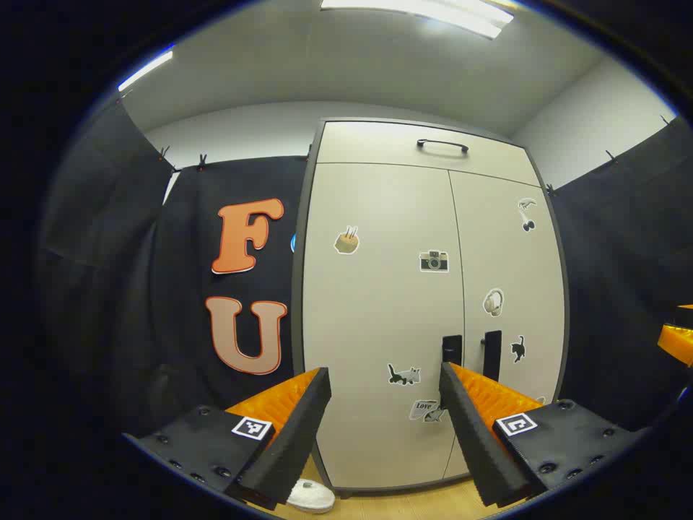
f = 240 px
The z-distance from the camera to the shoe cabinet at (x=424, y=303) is 33.6 cm.
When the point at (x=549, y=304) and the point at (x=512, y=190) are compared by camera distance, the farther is the point at (x=512, y=190).
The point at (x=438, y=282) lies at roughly 34.4 cm from the camera.
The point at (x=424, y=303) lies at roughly 33.6 cm from the camera.
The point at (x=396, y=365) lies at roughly 31.5 cm from the camera.
